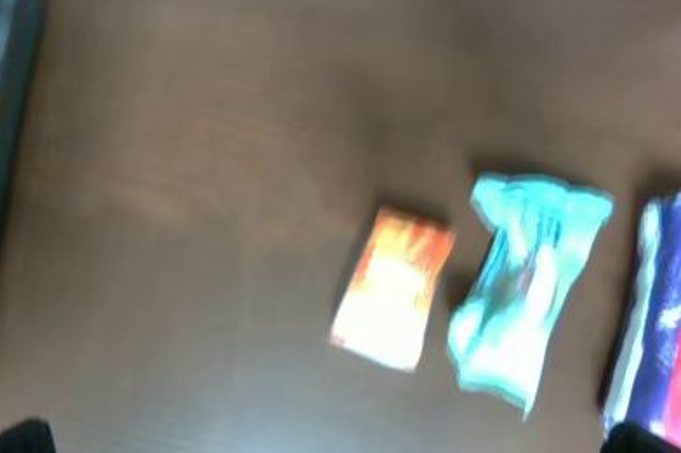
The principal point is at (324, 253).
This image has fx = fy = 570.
<question>position of the teal wrapper packet wrt camera, x right, y down, z forward, units centimeters?</question>
<answer>11.5, -1.9, 29.8</answer>
<question>Estimate where the small orange tissue pack is relative to the camera in 3D, returning x, y, z in centimeters with axes x right, y down, z forward.</question>
<answer>3.3, 2.2, 30.2</answer>
